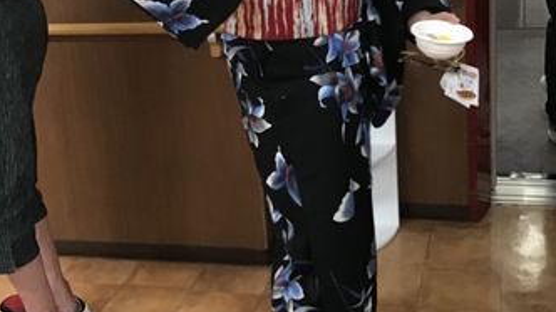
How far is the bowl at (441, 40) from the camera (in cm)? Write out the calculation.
Opposite edges: (410, 27), (472, 39)
True span ~ 11.9 cm
Apparent span = sqrt((472 - 410)**2 + (39 - 27)**2) = 63 px
Focal length ~ 800 px
Depth = focal length * true span / apparent span = 800 * 11.9 / 63 = 151.1 cm
